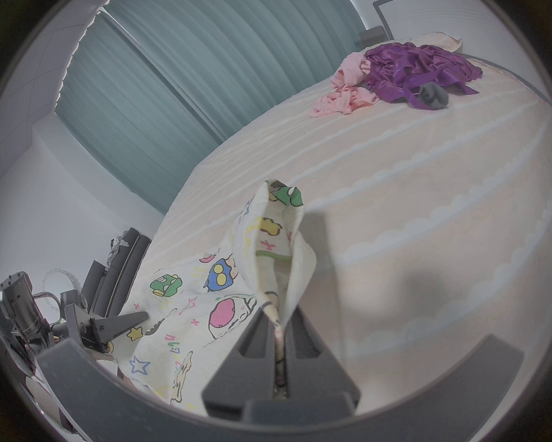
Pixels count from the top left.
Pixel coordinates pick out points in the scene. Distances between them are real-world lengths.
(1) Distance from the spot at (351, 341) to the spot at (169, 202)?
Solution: Just about 252.9 cm.
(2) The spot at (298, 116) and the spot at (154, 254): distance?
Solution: I get 75.9 cm.
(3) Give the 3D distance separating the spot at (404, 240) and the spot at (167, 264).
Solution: My estimate is 49.2 cm.
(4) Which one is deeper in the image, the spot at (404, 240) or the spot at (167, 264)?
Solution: The spot at (167, 264), it's more distant.
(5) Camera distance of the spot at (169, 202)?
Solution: Close to 197.2 cm.
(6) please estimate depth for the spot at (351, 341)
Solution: 8.8 cm from the camera.
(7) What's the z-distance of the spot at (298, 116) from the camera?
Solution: Its depth is about 45.5 cm.
